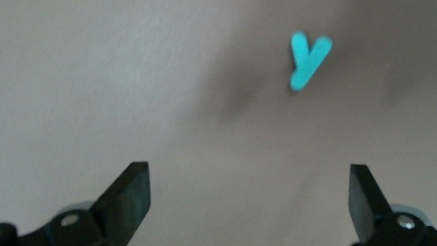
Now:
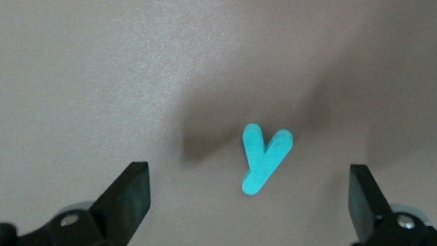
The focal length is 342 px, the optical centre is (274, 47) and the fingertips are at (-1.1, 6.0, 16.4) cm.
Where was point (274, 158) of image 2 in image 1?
[317, 57]
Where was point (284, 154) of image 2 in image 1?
[325, 53]
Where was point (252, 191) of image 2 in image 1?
[299, 86]
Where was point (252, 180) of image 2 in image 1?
[299, 77]
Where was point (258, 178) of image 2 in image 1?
[304, 75]
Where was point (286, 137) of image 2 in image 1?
[326, 40]
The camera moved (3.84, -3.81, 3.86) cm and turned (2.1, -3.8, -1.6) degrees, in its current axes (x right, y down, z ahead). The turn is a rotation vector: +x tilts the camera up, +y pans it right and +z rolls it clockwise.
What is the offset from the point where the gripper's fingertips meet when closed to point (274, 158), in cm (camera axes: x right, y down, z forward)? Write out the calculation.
Same point in image 1: (317, 57)
Lens distortion: small
Without the rotation = (317, 57) rotated by (-2.1, 3.8, 1.6) degrees = (340, 71)
Parallax in y = 71 − 158 = -87 px
Pixels from centre = 71 − 47 = 24 px
Depth = (focal length × move down − pixels from centre × move ahead) / parallax = (342 × (-3.81) − 24 × 3.86) / (-87) = (-1303.02 − 92.64) / (-87) = -1395.66 / (-87) = 16.0 cm
Right of the camera = (x − centre x) × depth / focal length = (274 − 274) × 16.0 / 342 = 0.0 cm
Down from the camera = (y − centre y) × depth / focal length = (158 − 47) × 16.0 / 342 = 5.2 cm
Offset = (right, down, depth) − fingertips = (0.0, 5.2, 16.0) − (-1.1, 6.0, 16.4) = (1.1, -0.8, -0.4) cm
If I closed now, would that point be between the fingertips? yes
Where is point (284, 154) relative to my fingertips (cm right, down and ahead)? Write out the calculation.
Same point in image 1: (325, 53)
Lens distortion: small
Without the rotation = (325, 53) rotated by (-2.1, 3.8, 1.6) degrees = (348, 67)
Parallax in y = 67 − 154 = -87 px
Pixels from centre = 67 − 47 = 20 px
Depth = (focal length × move down − pixels from centre × move ahead) / parallax = (342 × (-3.81) − 20 × 3.86) / (-87) = (-1303.02 − 77.2) / (-87) = -1380.22 / (-87) = 15.9 cm
Right of the camera = (x − centre x) × depth / focal length = (284 − 274) × 15.9 / 342 = 0.5 cm
Down from the camera = (y − centre y) × depth / focal length = (154 − 47) × 15.9 / 342 = 5.0 cm
Offset = (right, down, depth) − fingertips = (0.5, 5.0, 15.9) − (-1.1, 6.0, 16.4) = (1.6, -1.0, -0.5) cm
If I closed now, would that point be between the fingertips? maybe
